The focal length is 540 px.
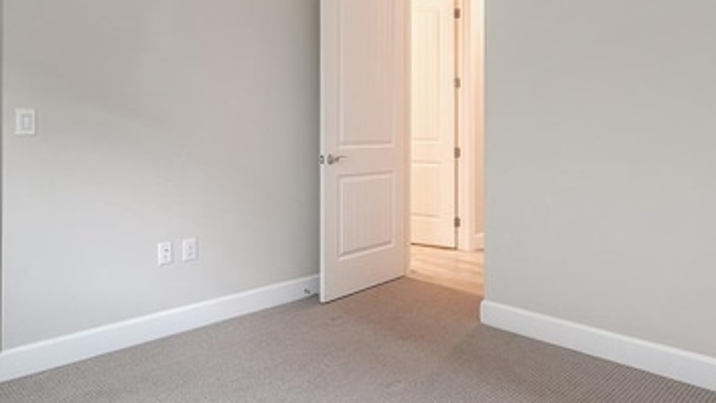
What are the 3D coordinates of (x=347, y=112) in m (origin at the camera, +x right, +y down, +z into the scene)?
(-0.06, -0.58, 3.41)

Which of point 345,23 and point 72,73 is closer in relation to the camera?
point 72,73

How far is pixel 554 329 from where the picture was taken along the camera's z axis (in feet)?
9.14

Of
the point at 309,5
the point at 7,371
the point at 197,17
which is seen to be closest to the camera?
the point at 7,371

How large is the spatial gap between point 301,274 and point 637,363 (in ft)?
6.44

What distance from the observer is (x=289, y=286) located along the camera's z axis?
3.47 m

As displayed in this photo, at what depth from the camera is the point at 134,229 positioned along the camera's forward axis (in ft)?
9.03

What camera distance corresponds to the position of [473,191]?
4.97m

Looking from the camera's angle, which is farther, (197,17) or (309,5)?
(309,5)

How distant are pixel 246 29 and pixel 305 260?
1504 mm

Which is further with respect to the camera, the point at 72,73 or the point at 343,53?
the point at 343,53

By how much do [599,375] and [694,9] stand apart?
163cm

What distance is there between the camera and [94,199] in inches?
102

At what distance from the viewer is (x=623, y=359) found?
2.54m

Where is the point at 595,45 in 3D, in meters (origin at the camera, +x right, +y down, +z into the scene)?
(1.14, -0.75, 2.49)

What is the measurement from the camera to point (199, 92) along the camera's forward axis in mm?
2919

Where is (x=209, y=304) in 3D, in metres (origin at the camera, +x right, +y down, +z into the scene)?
(-0.82, 0.56, 3.08)

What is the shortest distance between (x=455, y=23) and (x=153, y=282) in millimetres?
3461

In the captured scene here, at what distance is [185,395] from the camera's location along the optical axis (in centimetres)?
227

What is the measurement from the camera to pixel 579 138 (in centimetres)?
260

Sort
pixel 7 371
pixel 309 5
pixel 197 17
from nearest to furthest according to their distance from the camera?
pixel 7 371
pixel 197 17
pixel 309 5

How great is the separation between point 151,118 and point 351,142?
125 centimetres

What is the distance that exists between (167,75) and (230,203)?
800 millimetres
